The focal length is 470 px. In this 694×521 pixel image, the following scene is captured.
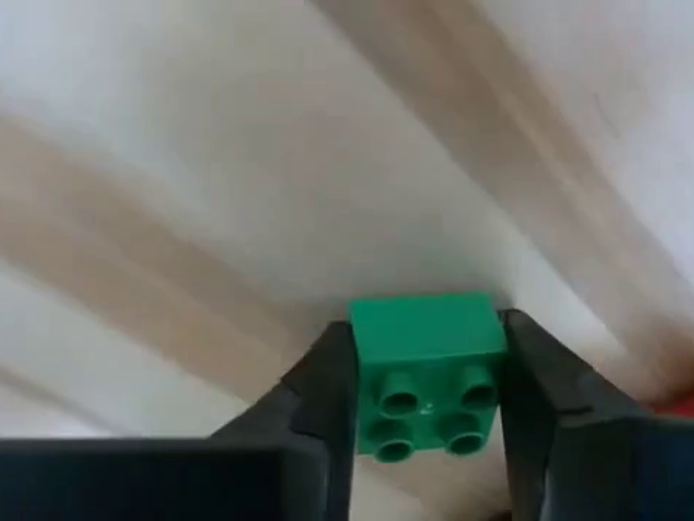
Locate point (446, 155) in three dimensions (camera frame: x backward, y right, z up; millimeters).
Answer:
(-88, 19, 20)

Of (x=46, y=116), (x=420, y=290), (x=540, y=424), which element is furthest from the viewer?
(x=420, y=290)

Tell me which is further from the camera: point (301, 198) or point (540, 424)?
point (301, 198)

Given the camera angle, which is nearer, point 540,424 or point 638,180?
point 540,424

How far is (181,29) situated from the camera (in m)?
0.08

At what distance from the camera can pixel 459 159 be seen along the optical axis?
8.8 centimetres

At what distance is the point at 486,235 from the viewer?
98mm

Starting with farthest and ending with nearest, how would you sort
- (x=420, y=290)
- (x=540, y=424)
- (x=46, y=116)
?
(x=420, y=290), (x=46, y=116), (x=540, y=424)

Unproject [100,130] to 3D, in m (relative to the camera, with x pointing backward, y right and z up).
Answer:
(-0.087, -0.046, 0.024)

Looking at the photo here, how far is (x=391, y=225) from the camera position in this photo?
97 mm

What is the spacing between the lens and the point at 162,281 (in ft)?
0.35

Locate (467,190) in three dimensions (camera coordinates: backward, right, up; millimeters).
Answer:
(-92, 24, 14)

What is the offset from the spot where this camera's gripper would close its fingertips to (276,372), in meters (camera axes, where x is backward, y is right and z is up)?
(-0.016, -0.031, -0.011)

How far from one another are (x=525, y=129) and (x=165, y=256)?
0.08m

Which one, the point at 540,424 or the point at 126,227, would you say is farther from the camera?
the point at 126,227

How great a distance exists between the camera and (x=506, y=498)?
7.3cm

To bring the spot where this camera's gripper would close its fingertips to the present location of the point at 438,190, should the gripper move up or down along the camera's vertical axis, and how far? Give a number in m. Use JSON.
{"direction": "up", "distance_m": 0.033}

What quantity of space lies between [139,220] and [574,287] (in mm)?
97

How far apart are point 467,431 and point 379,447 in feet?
0.06

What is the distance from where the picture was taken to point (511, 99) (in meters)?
0.08

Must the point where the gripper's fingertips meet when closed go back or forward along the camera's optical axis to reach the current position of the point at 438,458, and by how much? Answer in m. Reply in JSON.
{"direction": "forward", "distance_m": 0.038}

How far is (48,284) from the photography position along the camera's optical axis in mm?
109

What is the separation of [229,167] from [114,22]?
0.03 m

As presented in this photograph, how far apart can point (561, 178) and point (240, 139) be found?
6.2 centimetres

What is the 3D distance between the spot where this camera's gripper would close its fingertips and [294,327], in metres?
0.03

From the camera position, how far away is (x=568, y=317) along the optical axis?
0.11 meters

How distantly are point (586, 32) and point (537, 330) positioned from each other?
2.13 inches
